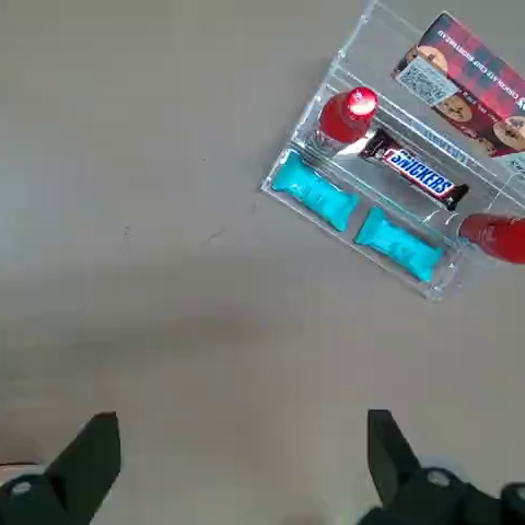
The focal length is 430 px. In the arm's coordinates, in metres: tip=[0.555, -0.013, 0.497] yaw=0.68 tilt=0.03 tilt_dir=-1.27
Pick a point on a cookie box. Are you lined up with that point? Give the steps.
Cookie box: pixel (515, 109)
Going straight down, the gripper lands at: (269, 253)
Gap right in the image: about 0.229 m
Gap up in the image: about 0.159 m
Image right, in the arm's axes = (cos(yaw), sin(yaw)) = (cos(0.68), sin(0.68)) = (0.778, 0.629)
Image up, in the arm's axes = (-sin(yaw), cos(yaw)) = (-0.629, 0.778)
Move = gap right * image right + gap up * image up = 0.229 * (0.778, 0.629) + 0.159 * (-0.629, 0.778) = (0.078, 0.268) m
Target = tip + move = (0.555, -0.013) + (0.078, 0.268) = (0.633, 0.255) m
Length of the move = sqrt(0.078^2 + 0.268^2) = 0.279 m
Lined up (within 0.02 m)? 0.279 >= 0.02, so no
